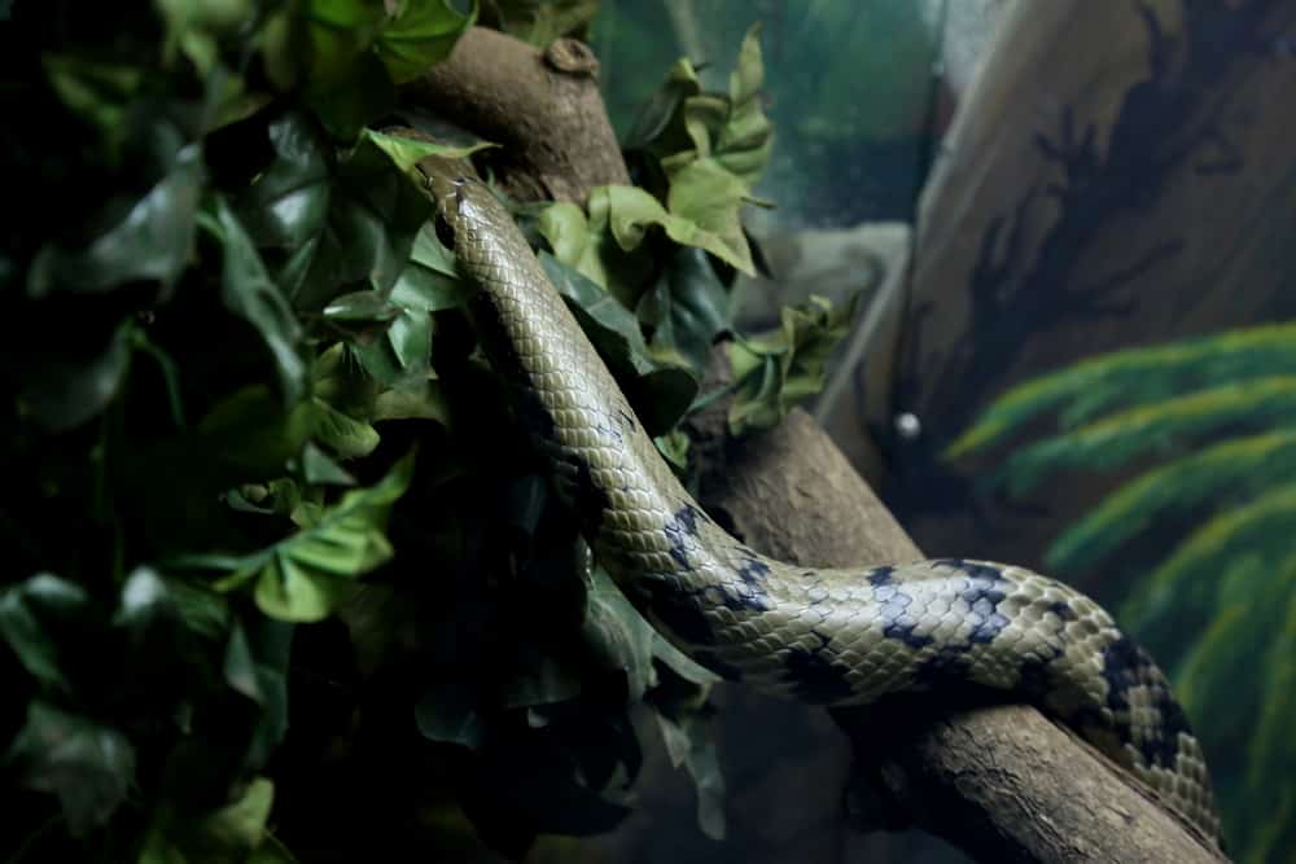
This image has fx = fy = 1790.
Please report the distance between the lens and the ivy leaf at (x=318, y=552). From the viewpoint of this photo, the ivy leaf at (x=318, y=552) is 56.6 cm away.
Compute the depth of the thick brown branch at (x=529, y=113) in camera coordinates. In camera coordinates, the thick brown branch at (x=529, y=113) has a depth of 79.0 cm.
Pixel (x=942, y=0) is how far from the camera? The image puts pixel (x=942, y=0) at a depth of 100.3 cm.
